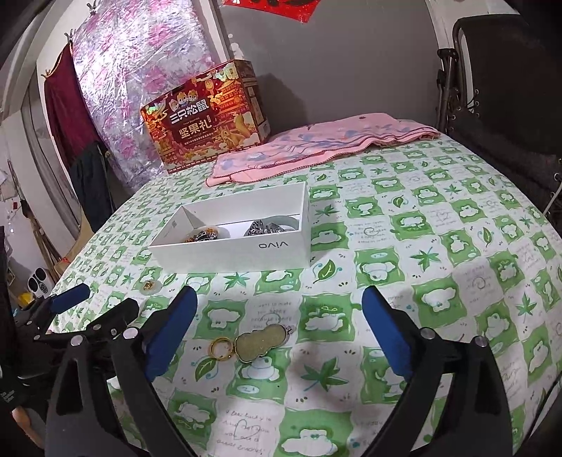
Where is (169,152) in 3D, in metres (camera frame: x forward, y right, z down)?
(0.660, -0.391, -0.276)

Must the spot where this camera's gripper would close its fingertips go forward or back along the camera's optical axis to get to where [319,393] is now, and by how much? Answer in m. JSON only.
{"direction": "back", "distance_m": 0.020}

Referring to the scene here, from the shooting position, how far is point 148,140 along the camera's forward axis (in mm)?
752

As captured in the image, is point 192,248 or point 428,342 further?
point 192,248

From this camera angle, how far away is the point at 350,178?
12.31 inches

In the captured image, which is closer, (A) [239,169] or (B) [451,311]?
(B) [451,311]

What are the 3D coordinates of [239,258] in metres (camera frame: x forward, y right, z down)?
(0.208, -0.039, 0.028)

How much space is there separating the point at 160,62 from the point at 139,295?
0.839m

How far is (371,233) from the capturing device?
213 millimetres

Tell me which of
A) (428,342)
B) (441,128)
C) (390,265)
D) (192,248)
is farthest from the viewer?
(441,128)

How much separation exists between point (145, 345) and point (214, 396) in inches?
3.81

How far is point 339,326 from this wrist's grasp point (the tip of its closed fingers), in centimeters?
5.8

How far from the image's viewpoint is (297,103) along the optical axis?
677mm

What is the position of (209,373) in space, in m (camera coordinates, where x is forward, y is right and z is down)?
(0.136, -0.055, 0.112)

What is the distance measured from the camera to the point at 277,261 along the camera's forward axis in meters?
0.203

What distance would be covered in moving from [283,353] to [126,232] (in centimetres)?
43.7

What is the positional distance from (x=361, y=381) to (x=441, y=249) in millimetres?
143

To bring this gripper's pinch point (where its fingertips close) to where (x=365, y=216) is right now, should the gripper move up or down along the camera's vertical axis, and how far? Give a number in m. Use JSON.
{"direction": "up", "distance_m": 0.053}

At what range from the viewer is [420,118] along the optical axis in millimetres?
600

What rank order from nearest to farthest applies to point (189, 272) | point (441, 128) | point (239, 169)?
point (189, 272)
point (239, 169)
point (441, 128)

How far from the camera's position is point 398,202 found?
238 millimetres

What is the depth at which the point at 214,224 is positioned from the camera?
308mm

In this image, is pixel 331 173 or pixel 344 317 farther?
pixel 331 173

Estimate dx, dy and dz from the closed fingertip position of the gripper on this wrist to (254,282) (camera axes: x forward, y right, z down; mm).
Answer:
(75, -25, 14)

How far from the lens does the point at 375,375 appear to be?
10.7 centimetres

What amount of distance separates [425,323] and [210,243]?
0.198m

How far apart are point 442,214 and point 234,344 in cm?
25.5
